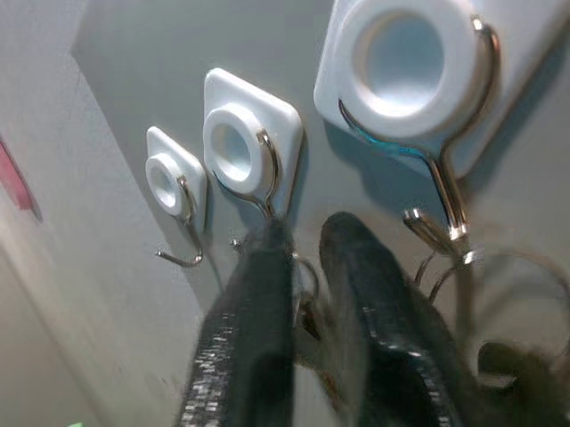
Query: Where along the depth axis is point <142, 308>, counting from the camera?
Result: I'd say 0.314 metres.
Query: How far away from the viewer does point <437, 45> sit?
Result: Point <437, 45> sits about 0.065 metres away.
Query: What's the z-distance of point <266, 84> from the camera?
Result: It's about 0.105 metres away.
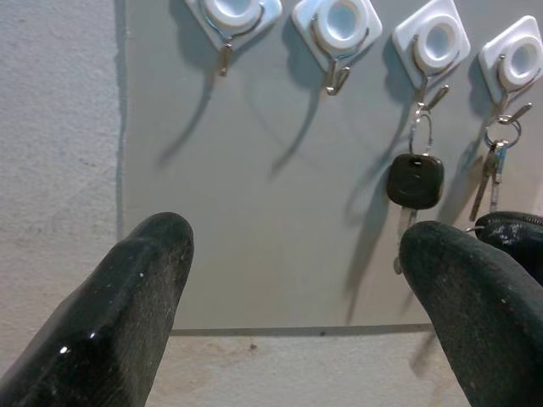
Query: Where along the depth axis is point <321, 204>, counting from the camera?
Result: I'd say 0.226 metres.
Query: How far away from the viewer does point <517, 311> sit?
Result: Point <517, 311> sits about 0.061 metres away.
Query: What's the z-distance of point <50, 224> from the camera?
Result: It's about 0.200 metres away.
